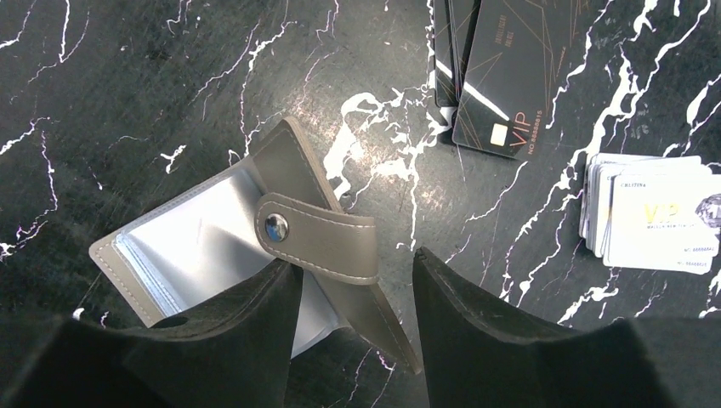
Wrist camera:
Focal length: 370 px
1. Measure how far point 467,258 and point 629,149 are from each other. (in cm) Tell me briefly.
It comes to 13.0 centimeters.
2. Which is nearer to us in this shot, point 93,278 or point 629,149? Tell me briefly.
Point 93,278 is closest.
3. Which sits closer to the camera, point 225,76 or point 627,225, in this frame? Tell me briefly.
Point 225,76.
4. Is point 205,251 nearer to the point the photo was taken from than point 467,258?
Yes
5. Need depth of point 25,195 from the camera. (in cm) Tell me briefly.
Point 25,195 sits about 17.0 centimeters away.
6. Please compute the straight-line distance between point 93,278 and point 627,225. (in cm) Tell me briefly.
Approximately 30.0 centimeters.
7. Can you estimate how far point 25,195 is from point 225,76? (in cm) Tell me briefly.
approx 10.8 centimeters
